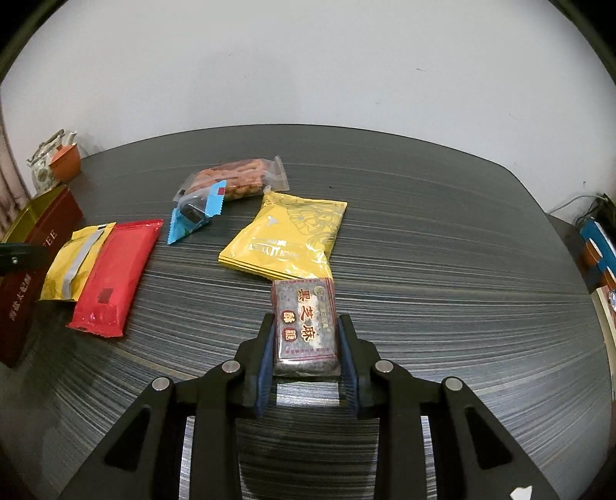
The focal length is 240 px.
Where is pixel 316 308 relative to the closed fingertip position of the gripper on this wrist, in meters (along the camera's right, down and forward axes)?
(0.004, -0.013, -0.017)

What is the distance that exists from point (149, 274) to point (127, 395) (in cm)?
9.1

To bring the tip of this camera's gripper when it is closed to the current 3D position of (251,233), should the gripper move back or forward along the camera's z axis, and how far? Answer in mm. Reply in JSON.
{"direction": "forward", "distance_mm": 23}

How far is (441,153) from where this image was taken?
1.014 feet

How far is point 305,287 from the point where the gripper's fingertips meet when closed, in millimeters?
25

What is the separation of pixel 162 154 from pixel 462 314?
42.3cm

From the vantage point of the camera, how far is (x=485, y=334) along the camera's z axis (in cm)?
12.1

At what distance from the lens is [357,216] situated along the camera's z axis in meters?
0.192

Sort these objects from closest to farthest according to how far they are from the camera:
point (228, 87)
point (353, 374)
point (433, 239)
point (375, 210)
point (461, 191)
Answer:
point (353, 374), point (433, 239), point (375, 210), point (461, 191), point (228, 87)

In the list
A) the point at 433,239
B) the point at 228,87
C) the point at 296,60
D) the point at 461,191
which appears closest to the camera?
the point at 433,239

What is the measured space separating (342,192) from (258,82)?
260mm

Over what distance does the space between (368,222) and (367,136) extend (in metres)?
0.212

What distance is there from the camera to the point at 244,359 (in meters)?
0.083

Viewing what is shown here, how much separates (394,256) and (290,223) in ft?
0.256

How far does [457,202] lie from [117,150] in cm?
62.6

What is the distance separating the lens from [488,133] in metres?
0.290

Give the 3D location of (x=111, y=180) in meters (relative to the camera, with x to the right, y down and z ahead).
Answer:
(-0.304, -0.124, 0.262)

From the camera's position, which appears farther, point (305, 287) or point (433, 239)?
point (433, 239)

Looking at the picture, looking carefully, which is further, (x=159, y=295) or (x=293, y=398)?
(x=159, y=295)

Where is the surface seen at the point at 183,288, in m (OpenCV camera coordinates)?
(-0.082, 0.019, 0.144)

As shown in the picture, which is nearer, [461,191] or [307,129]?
[461,191]

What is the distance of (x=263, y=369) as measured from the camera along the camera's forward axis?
0.078 m

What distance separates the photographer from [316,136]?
311mm

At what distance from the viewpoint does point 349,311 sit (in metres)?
0.136

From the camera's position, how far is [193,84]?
0.294m

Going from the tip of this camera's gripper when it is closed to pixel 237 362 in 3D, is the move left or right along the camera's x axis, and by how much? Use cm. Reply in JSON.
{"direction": "left", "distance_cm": 2.6}

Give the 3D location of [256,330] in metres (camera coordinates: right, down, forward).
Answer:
(-0.028, 0.040, 0.128)
